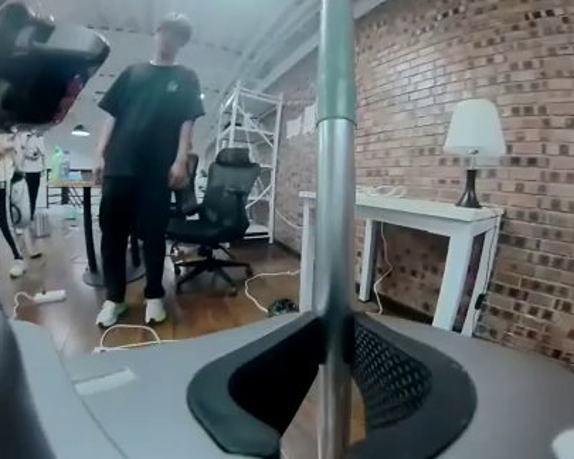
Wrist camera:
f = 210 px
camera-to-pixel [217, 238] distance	147.3 cm.
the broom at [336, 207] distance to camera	9.6 cm.
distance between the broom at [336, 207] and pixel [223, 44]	411.5 cm.
